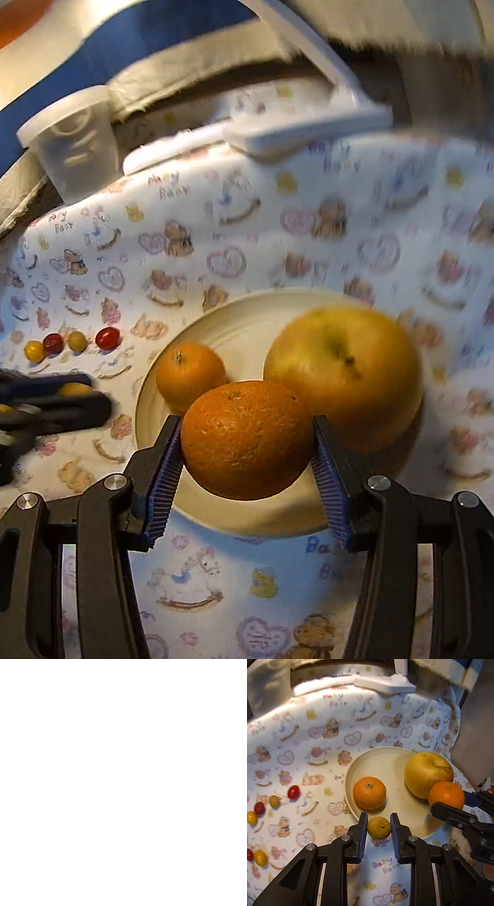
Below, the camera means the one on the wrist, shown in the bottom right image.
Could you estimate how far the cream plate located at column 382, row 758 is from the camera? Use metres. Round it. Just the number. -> 0.24
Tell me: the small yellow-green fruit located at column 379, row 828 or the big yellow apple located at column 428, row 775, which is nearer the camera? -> small yellow-green fruit
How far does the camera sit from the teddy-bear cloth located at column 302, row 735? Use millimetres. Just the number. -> 154
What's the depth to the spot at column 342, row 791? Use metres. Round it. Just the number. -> 0.20
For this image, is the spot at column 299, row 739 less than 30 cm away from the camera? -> yes
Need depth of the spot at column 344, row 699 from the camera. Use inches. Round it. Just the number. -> 6
